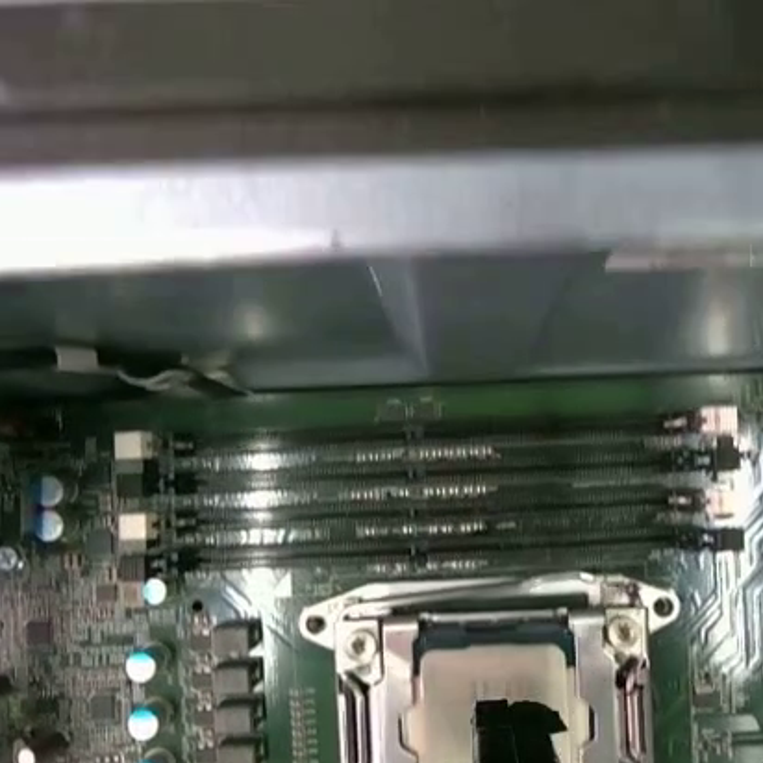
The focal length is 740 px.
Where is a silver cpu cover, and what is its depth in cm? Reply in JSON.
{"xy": [554, 639], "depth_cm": 19.3}
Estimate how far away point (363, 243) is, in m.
0.052
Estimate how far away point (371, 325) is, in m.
0.141
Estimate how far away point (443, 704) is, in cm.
19.1
